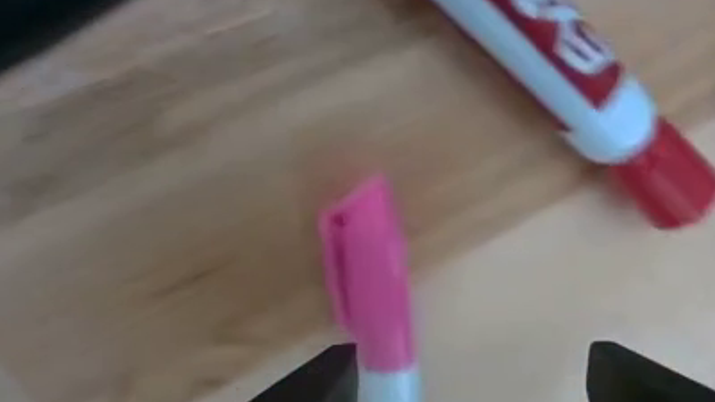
**Question:** For a viewer looking at a mirror reflection of this photo, which item sits on the right-hand side, the red-capped marker near x=565, y=41 or the pink cap near x=372, y=338?
**Answer:** the pink cap

**Question:** In top-left-origin pixel coordinates, would checking whether the y of the pink cap near x=372, y=338 exceeds the y of the red-capped marker near x=565, y=41 return true?
**Answer:** yes

**Question:** Looking from the camera, should the label 'the pink cap near x=372, y=338 is on the right of the red-capped marker near x=565, y=41' be rejected?
**Answer:** yes

